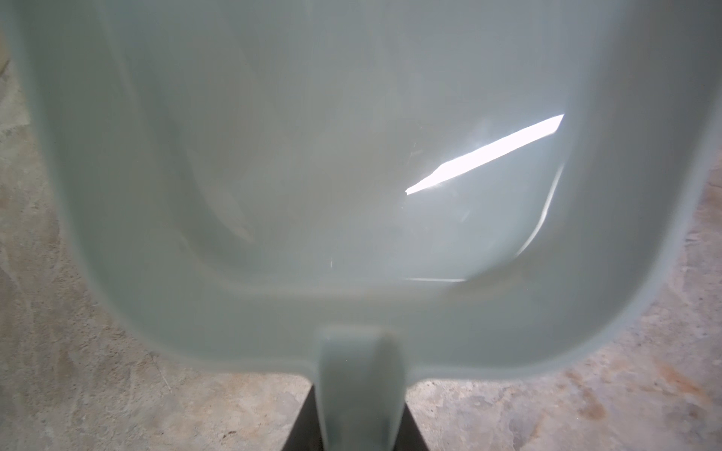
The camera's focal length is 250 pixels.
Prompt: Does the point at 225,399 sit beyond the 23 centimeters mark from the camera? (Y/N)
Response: N

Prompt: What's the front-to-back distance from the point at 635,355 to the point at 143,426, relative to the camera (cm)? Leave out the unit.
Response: 2.9

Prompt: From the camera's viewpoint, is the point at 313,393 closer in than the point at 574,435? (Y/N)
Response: Y

